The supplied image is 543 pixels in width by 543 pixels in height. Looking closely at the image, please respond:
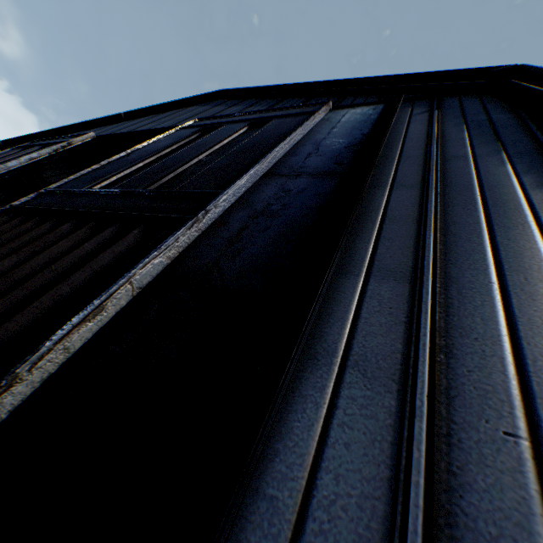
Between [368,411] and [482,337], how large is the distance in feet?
2.91

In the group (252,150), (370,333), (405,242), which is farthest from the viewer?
(252,150)

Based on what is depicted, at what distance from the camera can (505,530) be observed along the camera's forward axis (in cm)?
107

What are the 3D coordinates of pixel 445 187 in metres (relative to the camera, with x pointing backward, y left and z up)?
(-3.18, -2.03, 0.99)

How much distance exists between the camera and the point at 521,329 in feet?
5.53

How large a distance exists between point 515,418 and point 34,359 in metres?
2.97

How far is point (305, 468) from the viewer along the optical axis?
4.40ft

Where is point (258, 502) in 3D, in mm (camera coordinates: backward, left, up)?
(-1274, 62, -1085)

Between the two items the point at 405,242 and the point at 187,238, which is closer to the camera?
the point at 405,242

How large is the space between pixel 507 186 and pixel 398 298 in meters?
2.16

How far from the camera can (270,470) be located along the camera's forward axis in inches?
53.6

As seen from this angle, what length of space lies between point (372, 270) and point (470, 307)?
734mm

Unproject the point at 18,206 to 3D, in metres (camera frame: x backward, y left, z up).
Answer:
(-5.07, 4.73, 1.21)

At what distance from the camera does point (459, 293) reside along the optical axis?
1.98 metres

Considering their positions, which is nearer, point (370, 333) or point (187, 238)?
point (370, 333)

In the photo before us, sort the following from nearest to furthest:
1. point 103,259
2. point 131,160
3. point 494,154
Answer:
point 103,259
point 494,154
point 131,160

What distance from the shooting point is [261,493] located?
1299mm

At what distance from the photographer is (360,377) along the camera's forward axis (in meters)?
1.64

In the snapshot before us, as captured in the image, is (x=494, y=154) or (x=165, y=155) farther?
(x=165, y=155)

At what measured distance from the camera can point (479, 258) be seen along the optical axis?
7.25 ft

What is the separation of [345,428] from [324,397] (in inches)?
7.7

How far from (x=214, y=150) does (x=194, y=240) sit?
398cm

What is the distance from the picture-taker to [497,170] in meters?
3.26
